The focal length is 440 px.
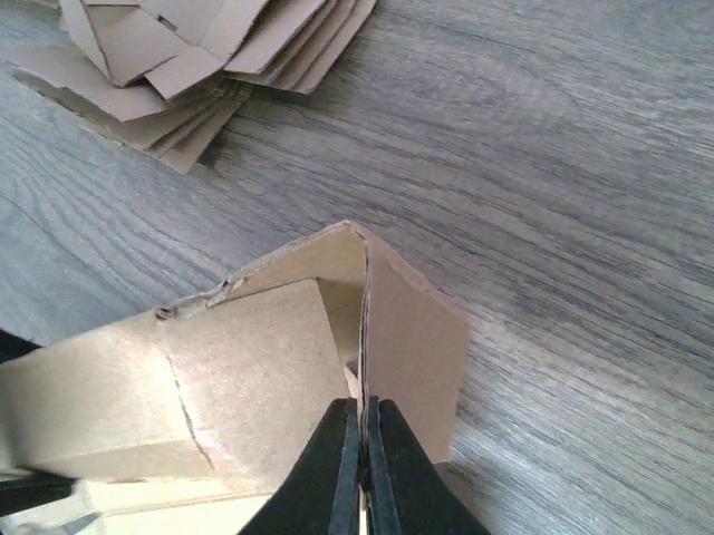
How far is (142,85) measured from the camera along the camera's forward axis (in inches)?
10.46

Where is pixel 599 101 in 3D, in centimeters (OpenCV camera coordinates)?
(10.6, -7.2, 18.6)

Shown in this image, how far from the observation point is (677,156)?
170mm

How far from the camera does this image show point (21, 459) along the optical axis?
0.429ft

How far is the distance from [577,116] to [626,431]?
131 mm

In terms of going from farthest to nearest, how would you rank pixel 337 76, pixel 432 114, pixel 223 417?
pixel 337 76 > pixel 432 114 > pixel 223 417

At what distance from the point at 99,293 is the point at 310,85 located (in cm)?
20.0

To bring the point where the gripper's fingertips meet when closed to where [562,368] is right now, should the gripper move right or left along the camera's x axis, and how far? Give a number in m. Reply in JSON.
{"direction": "right", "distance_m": 0.082}

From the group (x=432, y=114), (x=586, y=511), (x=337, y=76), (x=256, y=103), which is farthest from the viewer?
(x=256, y=103)

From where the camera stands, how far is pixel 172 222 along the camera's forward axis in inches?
10.97

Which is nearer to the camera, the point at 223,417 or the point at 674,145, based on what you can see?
the point at 223,417

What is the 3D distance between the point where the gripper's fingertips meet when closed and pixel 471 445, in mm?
108

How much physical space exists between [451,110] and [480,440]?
6.04 inches

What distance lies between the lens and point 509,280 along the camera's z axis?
0.19 metres

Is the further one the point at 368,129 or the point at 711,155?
the point at 368,129

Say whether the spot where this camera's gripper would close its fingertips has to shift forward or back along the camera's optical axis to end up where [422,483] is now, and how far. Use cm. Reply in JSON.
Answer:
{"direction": "back", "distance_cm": 3.7}

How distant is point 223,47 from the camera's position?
9.75 inches

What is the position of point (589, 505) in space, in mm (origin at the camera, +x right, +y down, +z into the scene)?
(88, 90, 162)

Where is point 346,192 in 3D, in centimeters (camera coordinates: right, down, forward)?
(-0.4, -4.0, 23.0)

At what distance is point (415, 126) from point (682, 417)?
166 mm

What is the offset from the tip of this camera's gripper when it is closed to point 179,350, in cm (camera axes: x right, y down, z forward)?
(-5.0, -1.2, 2.4)

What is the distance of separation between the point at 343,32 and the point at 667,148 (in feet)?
0.55

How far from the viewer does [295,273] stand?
0.12 metres

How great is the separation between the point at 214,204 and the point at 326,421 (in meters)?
0.21

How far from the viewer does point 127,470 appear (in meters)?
0.13

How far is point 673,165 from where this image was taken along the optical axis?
0.17 m

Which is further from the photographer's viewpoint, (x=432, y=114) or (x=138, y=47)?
(x=138, y=47)
